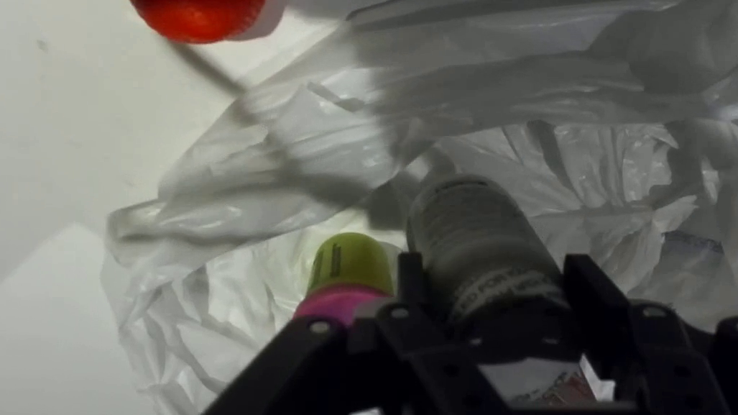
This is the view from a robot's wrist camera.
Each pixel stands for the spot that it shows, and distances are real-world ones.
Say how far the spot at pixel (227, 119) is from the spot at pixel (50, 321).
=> 16.3 cm
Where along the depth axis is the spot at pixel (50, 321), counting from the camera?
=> 29.2 cm
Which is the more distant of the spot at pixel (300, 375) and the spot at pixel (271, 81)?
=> the spot at pixel (271, 81)
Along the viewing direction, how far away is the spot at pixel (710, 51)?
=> 19.0 cm
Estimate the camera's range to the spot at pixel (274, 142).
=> 19.6 cm
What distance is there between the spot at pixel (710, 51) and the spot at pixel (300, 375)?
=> 18.9 cm
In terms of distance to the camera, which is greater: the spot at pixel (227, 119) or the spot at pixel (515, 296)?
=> the spot at pixel (227, 119)
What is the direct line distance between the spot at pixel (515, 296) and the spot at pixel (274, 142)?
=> 10.5 cm
